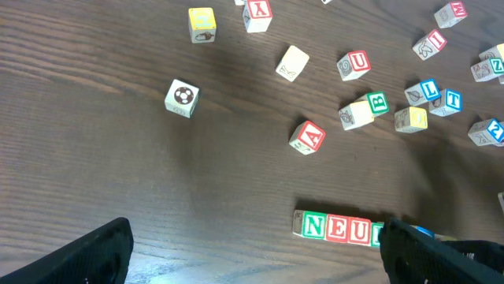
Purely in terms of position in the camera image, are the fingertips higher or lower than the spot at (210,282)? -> higher
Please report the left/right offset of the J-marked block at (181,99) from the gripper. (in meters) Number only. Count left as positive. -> +0.081
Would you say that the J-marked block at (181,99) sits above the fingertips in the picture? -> yes
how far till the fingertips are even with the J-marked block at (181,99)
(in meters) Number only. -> 0.209
